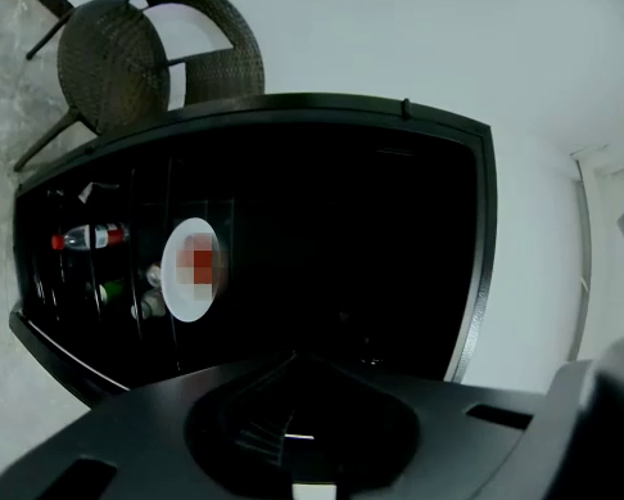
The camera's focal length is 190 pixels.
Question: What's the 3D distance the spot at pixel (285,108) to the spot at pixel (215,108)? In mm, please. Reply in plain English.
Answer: Straight-line distance, the spot at pixel (285,108) to the spot at pixel (215,108): 73 mm.

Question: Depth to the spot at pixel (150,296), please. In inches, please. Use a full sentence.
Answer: The spot at pixel (150,296) lies at roughly 13.9 in from the camera.

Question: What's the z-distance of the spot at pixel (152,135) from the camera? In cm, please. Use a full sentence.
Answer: The z-distance from the camera to the spot at pixel (152,135) is 15.8 cm.

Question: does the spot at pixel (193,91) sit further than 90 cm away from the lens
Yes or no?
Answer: No

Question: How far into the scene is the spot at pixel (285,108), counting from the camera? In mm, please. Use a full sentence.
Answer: From the viewpoint of this photo, the spot at pixel (285,108) is 158 mm away.

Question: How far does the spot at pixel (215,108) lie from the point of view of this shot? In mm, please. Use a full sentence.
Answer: The spot at pixel (215,108) lies at roughly 157 mm from the camera.

